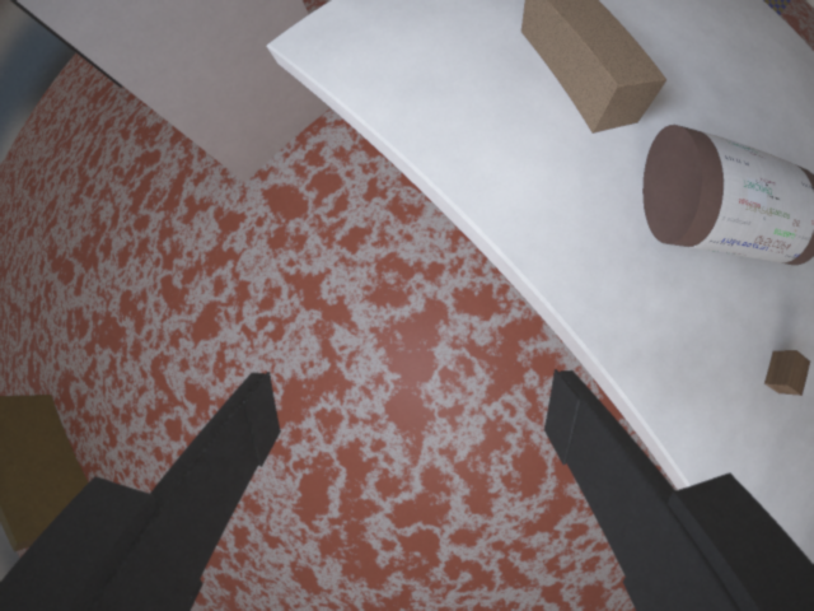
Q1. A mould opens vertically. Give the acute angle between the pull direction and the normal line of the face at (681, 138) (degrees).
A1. 89

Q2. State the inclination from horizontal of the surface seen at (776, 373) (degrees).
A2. 90

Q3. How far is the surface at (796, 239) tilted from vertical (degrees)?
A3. 37

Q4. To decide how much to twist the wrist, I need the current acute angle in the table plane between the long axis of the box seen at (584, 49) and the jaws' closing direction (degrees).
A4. 71

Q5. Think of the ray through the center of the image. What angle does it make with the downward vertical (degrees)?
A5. 11

